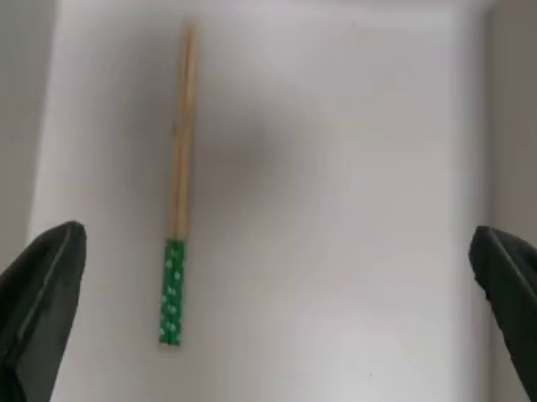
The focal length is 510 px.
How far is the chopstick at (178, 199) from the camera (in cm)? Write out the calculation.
Real size: about 23.4 cm
Edge pixels: (169, 347), (191, 21)
Size in the image = sqrt((191 - 169)^2 + (347 - 21)^2) = 327 px
Distance from the camera = focal length * real size / size in the image = 510 * 23.4 / 327 = 36.5 cm
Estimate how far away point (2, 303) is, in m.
0.098
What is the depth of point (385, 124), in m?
0.369
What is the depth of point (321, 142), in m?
0.370
